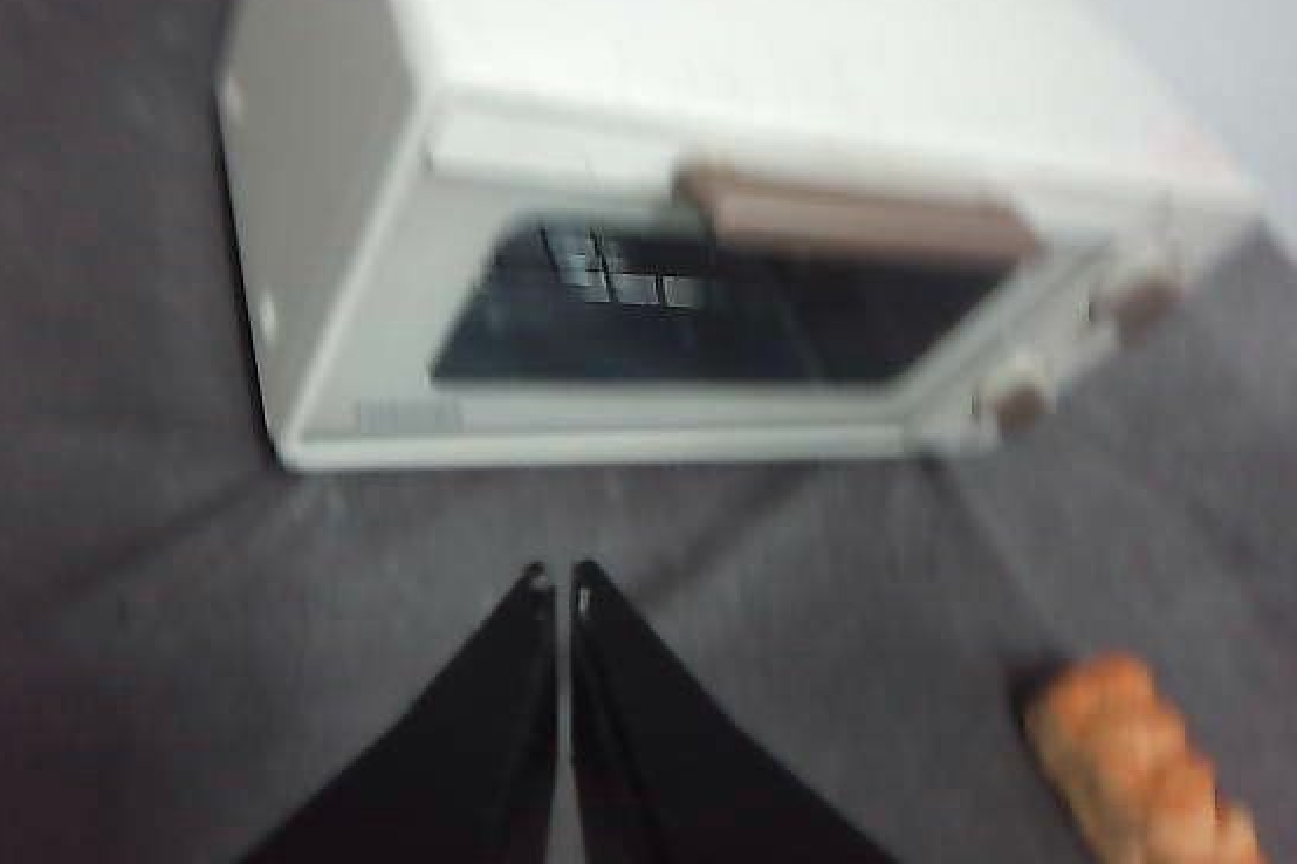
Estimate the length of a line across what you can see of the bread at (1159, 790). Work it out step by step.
Actual size ~ 5.8 cm
Opposite edges: (1086, 842), (1205, 759)
Size in the image = sqrt((1205 - 1086)**2 + (842 - 759)**2) = 145 px
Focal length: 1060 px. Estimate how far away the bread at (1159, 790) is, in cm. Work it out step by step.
Depth = focal length * actual size / size in the image = 1060 * 5.8 / 145 = 42.4 cm
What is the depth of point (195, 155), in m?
0.49
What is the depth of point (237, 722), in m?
0.34
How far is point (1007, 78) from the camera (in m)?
0.39
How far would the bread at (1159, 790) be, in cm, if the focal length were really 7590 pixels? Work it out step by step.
Depth = focal length * actual size / size in the image = 7590 * 5.8 / 145 = 303.6 cm
